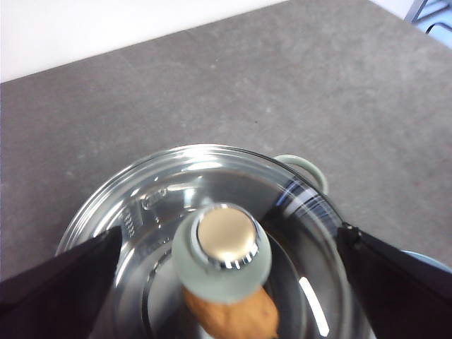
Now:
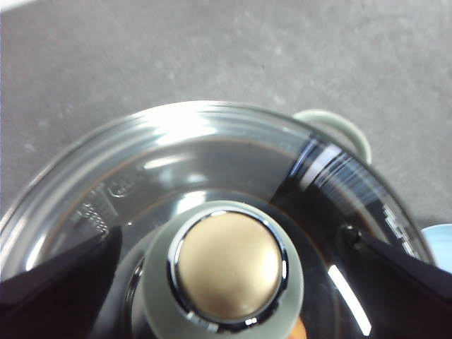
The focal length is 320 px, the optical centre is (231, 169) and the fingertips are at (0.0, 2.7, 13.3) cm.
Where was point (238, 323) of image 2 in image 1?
[231, 265]
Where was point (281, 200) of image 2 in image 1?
[267, 224]
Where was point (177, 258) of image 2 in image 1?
[198, 229]
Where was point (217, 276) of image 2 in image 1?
[220, 239]
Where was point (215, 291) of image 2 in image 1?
[218, 246]
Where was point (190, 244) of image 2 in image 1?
[205, 221]
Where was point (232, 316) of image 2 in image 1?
[227, 258]
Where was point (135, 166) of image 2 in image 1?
[161, 187]
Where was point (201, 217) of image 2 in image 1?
[212, 209]
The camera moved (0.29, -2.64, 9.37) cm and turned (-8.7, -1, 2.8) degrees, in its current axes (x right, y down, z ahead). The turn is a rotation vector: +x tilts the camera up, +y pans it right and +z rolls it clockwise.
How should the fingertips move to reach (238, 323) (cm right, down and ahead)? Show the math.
Match in image 1: (231, 265)
Lens distortion: small
Without the rotation = (231, 265) rotated by (8.7, 1, -2.8) degrees = (240, 214)
Disparity in y = 214 − 323 = -109 px
Pixels from centre = 214 − 169 = 45 px
Depth = (focal length × move down − pixels from centre × move ahead) ÷ disparity = (320 × (-2.64) − 45 × 9.37) ÷ (-109) = (-844.8 − 421.65) ÷ (-109) = -1266.45 ÷ (-109) = 11.6 cm
Right of the camera = (x − centre x) × depth ÷ focal length = (238 − 231) × 11.6 ÷ 320 = 0.3 cm
Down from the camera = (y − centre y) × depth ÷ focal length = (323 − 169) × 11.6 ÷ 320 = 5.6 cm
From the fingertips = (right, down, depth) − fingertips = (0.3, 5.6, 11.6) − (0.0, 2.7, 13.3) = (0.3, 2.9, -1.7) cm
Between the fingers? no
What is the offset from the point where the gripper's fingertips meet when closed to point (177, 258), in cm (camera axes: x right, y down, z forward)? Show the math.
Match in image 1: (198, 229)
Lens distortion: small
Without the rotation = (198, 229) rotated by (8.7, 1, -2.8) degrees = (206, 181)
Disparity in y = 181 − 258 = -77 px
Pixels from centre = 181 − 169 = 12 px
Depth = (focal length × move down − pixels from centre × move ahead) ÷ disparity = (320 × (-2.64) − 12 × 9.37) ÷ (-77) = (-844.8 − 112.44) ÷ (-77) = -957.24 ÷ (-77) = 12.4 cm
Right of the camera = (x − centre x) × depth ÷ focal length = (177 − 231) × 12.4 ÷ 320 = -2.1 cm
Down from the camera = (y − centre y) × depth ÷ focal length = (258 − 169) × 12.4 ÷ 320 = 3.4 cm
From the fingertips = (right, down, depth) − fingertips = (-2.1, 3.4, 12.4) − (0.0, 2.7, 13.3) = (-2.1, 0.7, -0.9) cm
Between the fingers? maybe
